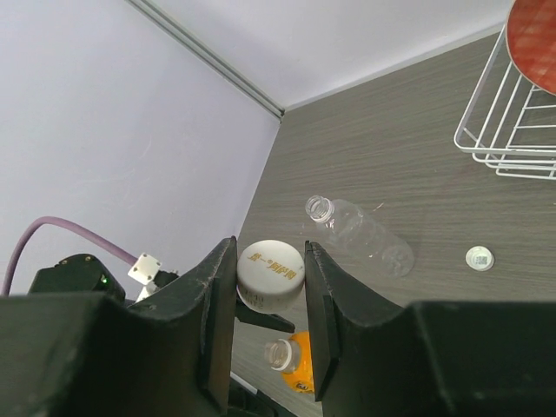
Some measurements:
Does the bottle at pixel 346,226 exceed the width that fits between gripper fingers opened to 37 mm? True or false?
True
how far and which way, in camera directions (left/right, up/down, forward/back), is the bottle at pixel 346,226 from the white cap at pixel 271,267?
Right by 86 mm; up by 2 mm; forward by 280 mm
